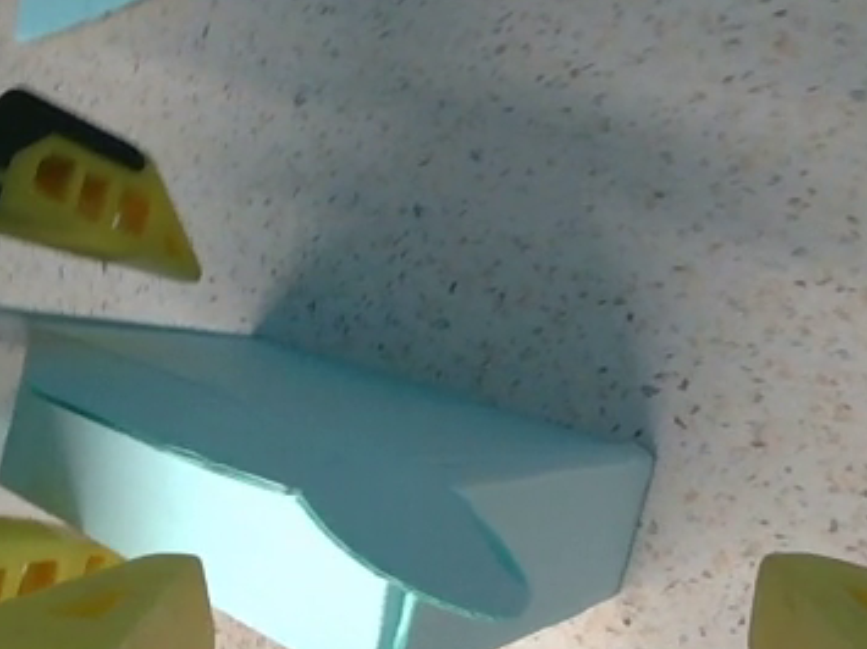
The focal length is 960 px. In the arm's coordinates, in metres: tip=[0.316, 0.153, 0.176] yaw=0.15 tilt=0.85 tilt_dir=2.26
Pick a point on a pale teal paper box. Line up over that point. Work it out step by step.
Pale teal paper box: pixel (394, 528)
Going straight down, the gripper lands at: (822, 526)
Offset right in the image ≈ -0.042 m
Offset up in the image ≈ 0.004 m
Image right, in the arm's axes = (cos(yaw), sin(yaw)) = (cos(0.15), sin(0.15)) = (0.989, 0.149)
Image up, in the arm's axes = (-sin(yaw), cos(yaw)) = (-0.149, 0.989)
Move = offset right × image right + offset up × image up = -0.042 × (0.989, 0.149) + 0.004 × (-0.149, 0.989) = (-0.042, -0.002) m
Goal = tip + move = (0.316, 0.153) + (-0.042, -0.002) = (0.274, 0.151) m
Length of the move = √((-0.042)² + (-0.002)²) = 0.042 m
Already lined up (within 0.02 m)? 0.042 ≥ 0.02, so no
